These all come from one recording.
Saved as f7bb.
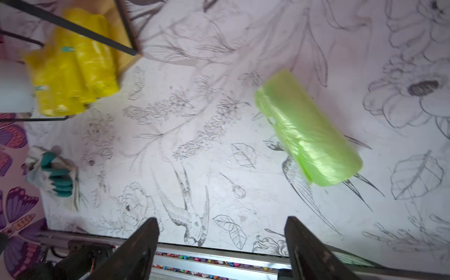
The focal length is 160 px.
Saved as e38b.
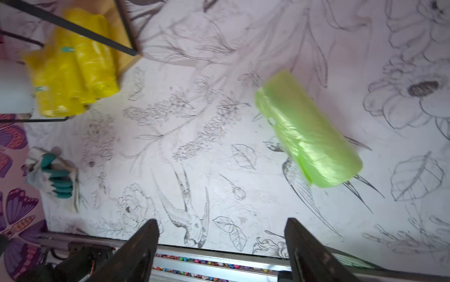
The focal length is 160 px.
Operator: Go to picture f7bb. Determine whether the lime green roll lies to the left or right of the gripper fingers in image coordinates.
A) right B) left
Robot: A) right
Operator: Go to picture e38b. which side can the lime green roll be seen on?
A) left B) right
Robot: B) right
